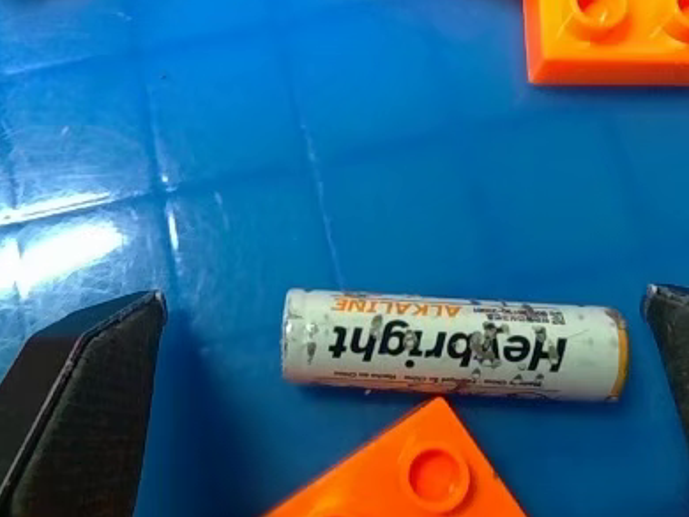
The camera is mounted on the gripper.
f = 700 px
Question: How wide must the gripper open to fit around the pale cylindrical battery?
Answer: 1.3 centimeters.

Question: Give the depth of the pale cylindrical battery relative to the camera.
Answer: 9.8 centimeters.

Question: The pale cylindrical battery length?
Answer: 4.9 centimeters.

